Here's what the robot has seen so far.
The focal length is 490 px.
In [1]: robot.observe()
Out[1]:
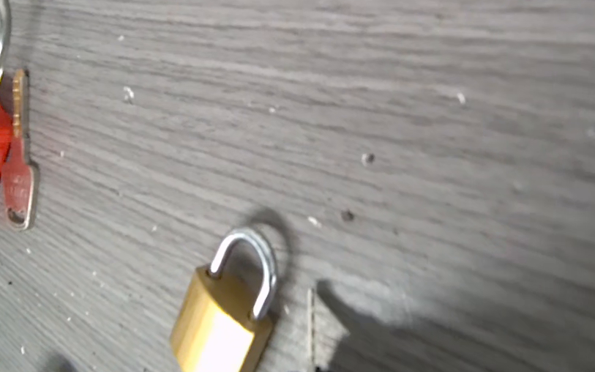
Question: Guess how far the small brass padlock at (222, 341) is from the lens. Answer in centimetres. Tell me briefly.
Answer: 10.9cm.

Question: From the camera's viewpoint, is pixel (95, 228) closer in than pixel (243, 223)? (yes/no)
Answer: No.

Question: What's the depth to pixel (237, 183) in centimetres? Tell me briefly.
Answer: I'd say 11.5cm.

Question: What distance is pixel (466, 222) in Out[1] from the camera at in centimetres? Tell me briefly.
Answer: The camera is 8.3cm from pixel (466, 222) in Out[1].

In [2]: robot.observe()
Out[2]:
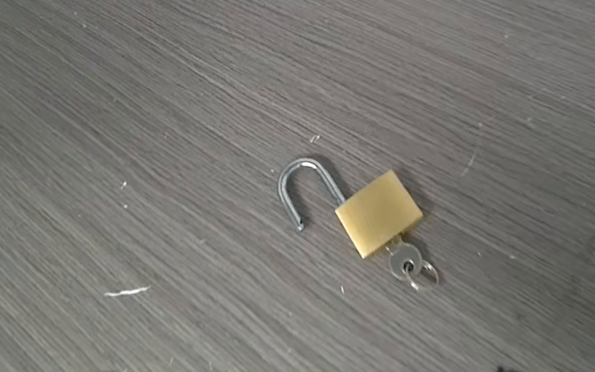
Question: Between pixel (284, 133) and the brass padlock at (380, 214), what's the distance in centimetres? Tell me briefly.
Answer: ~7.2cm

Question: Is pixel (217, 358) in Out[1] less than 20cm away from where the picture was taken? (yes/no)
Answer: Yes.

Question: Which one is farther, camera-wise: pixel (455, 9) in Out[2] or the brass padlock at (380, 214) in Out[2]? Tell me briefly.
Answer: It would be pixel (455, 9) in Out[2].

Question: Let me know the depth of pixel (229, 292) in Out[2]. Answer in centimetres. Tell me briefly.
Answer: Pixel (229, 292) in Out[2] sits about 25.9cm away.

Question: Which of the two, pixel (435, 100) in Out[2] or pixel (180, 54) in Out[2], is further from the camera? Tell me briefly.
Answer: Pixel (180, 54) in Out[2] is the farther one.

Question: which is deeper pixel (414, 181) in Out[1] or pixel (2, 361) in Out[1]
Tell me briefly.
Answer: My answer is pixel (2, 361) in Out[1].

